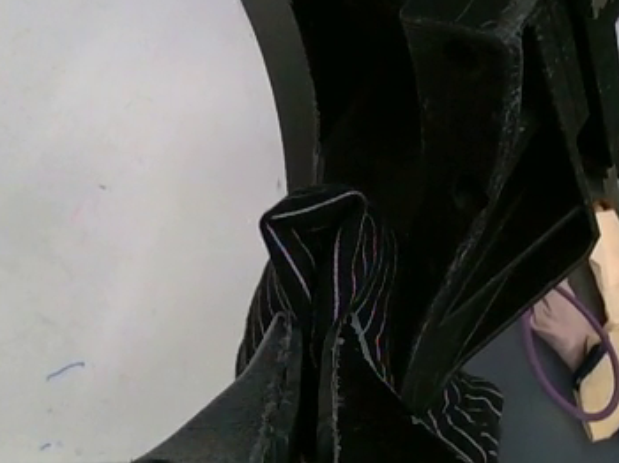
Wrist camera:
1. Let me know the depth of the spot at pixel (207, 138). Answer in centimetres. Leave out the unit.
58.6
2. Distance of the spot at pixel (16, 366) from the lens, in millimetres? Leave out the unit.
399
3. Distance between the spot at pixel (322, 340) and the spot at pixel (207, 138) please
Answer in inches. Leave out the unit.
18.8
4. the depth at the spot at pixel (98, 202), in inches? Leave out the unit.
19.1
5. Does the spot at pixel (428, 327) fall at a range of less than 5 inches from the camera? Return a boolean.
false
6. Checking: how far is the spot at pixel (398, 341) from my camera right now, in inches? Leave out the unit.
6.1
